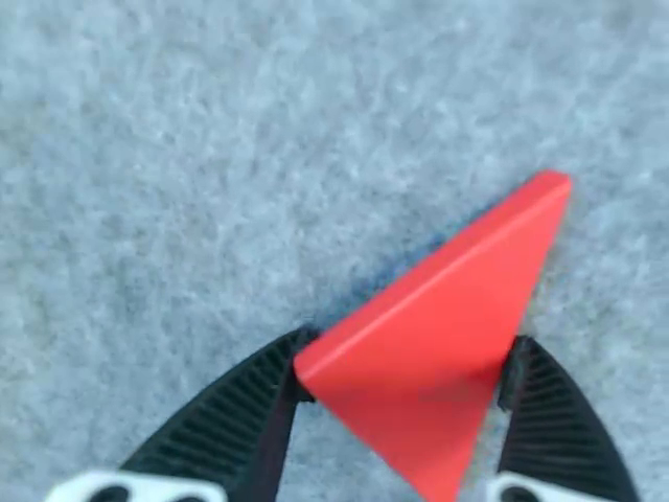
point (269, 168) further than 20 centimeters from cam Nope
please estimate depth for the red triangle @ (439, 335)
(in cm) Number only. 10.7
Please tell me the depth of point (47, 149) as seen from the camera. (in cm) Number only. 10.3
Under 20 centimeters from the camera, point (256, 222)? Yep
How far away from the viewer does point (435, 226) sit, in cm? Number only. 10.4
